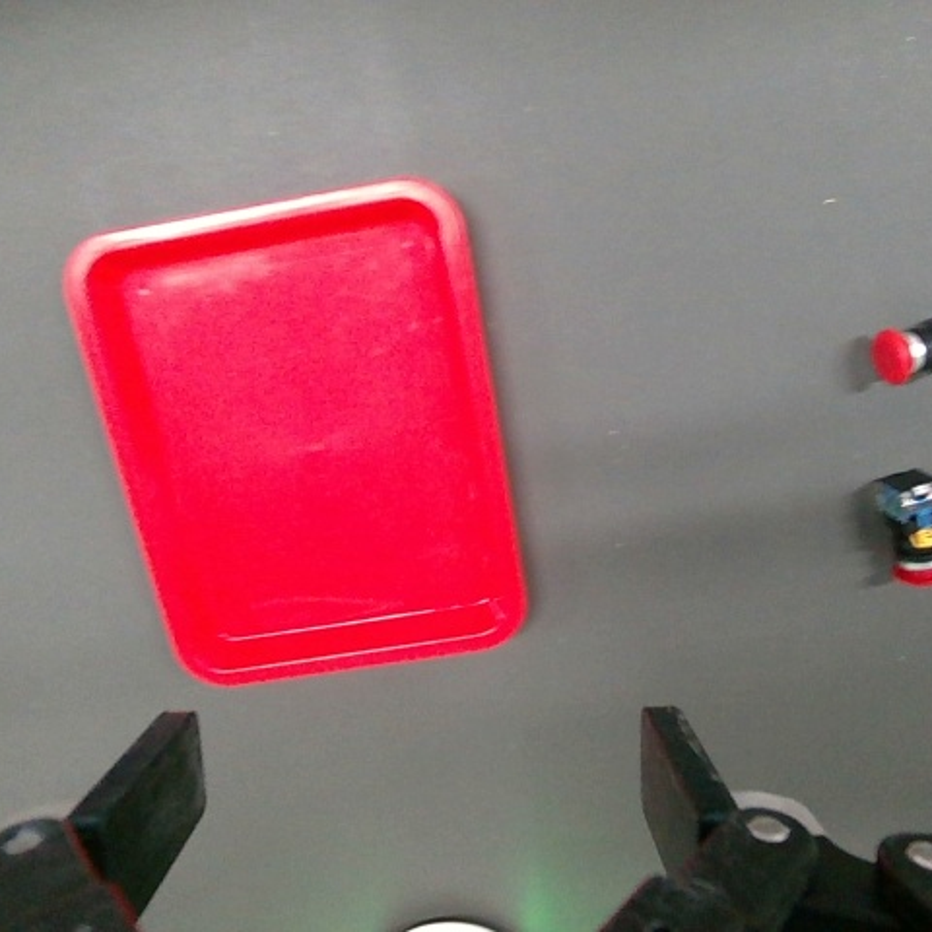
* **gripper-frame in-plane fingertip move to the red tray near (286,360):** Left by 121 mm, up by 110 mm.
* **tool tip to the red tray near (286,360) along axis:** 378 mm.
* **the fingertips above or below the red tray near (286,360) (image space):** Below.
